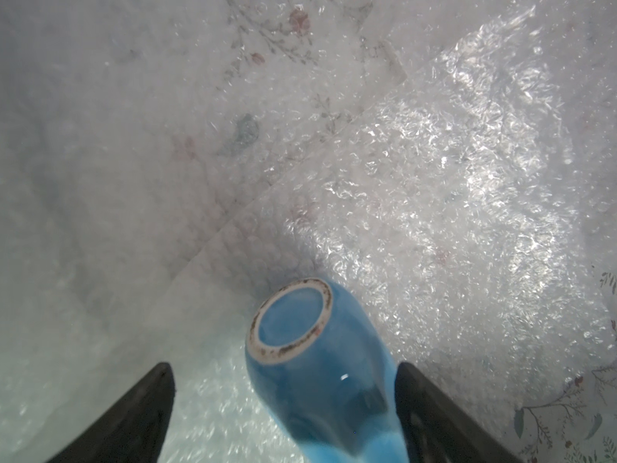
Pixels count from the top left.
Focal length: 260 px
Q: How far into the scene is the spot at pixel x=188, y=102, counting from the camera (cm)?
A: About 11.7 centimetres.
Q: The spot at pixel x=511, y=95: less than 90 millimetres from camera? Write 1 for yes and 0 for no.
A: 0
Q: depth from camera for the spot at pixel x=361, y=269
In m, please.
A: About 0.157 metres.
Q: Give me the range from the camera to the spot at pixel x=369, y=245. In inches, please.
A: About 6.2 inches.
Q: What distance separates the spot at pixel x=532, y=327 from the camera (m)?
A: About 0.213 metres.
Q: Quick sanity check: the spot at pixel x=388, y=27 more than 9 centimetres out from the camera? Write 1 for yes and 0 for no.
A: 1
